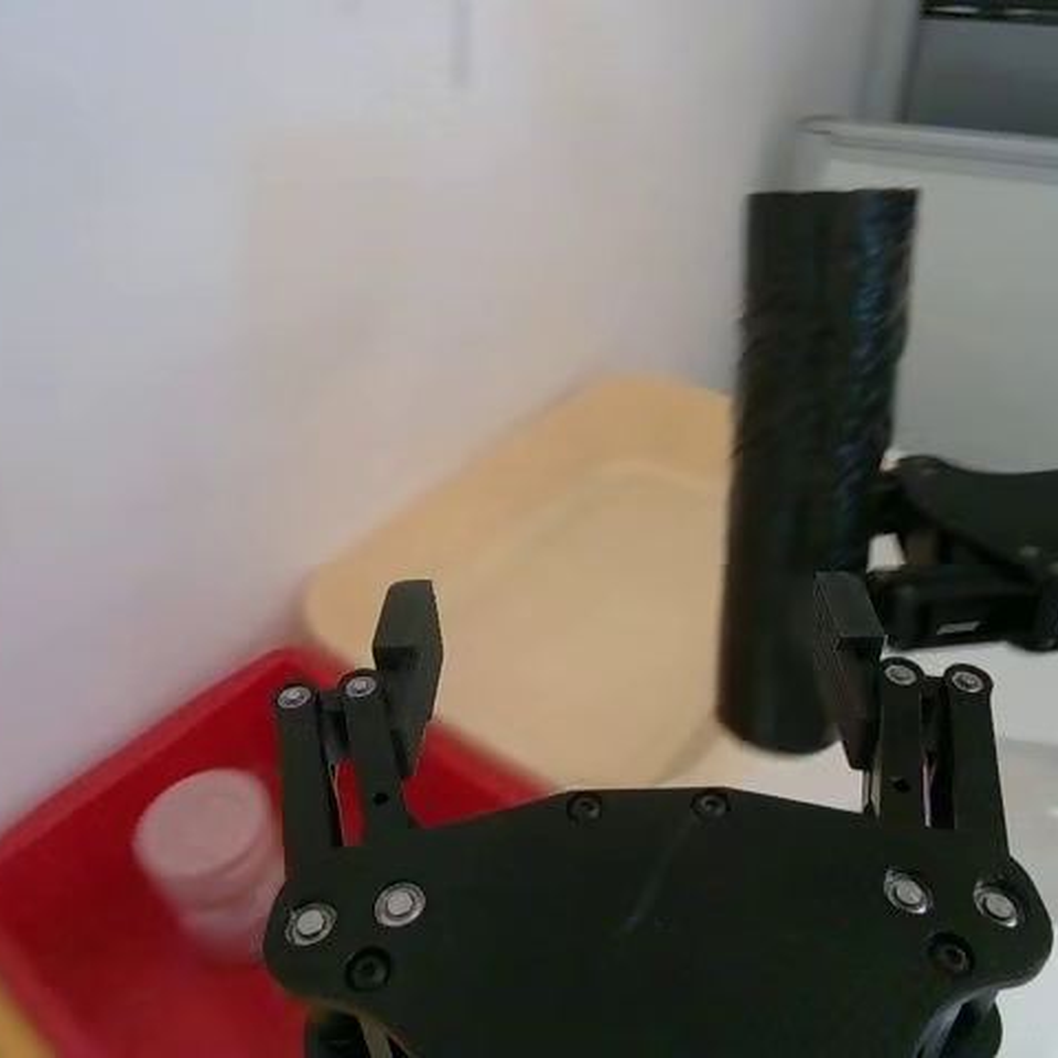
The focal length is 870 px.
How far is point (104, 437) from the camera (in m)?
0.37
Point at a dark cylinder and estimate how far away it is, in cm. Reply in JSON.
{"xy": [829, 254], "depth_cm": 22.7}
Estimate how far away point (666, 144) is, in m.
0.69
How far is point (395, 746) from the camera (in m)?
0.15
